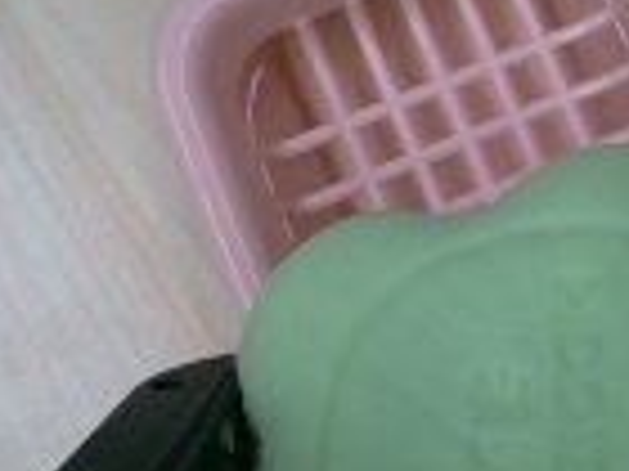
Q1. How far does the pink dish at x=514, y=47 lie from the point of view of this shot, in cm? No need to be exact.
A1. ~16 cm

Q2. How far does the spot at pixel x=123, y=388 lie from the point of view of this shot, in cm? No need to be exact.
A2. ~18 cm

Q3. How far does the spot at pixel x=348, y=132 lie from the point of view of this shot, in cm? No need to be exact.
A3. ~16 cm

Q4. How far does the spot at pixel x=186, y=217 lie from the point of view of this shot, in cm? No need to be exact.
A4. ~18 cm

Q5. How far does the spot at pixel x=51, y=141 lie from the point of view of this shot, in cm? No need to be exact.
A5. ~19 cm

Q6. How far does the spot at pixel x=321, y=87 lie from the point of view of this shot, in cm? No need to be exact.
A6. ~16 cm

